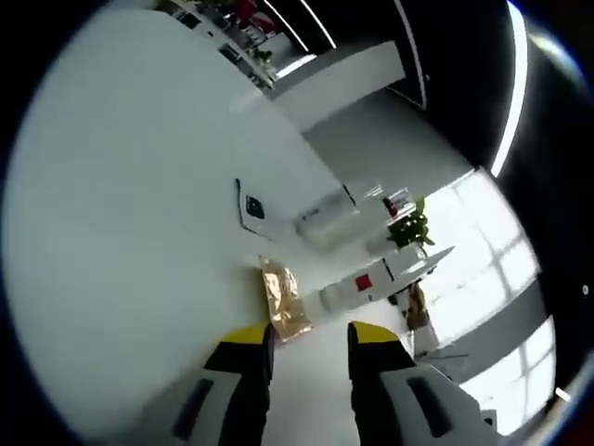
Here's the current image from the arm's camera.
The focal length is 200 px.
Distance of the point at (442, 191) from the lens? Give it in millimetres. roughly 2001 millimetres
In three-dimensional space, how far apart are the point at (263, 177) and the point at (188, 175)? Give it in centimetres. roughly 13.4 centimetres
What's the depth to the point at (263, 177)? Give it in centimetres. roughly 25.9 centimetres
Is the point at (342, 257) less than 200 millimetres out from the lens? no
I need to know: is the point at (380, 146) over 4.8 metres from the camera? no
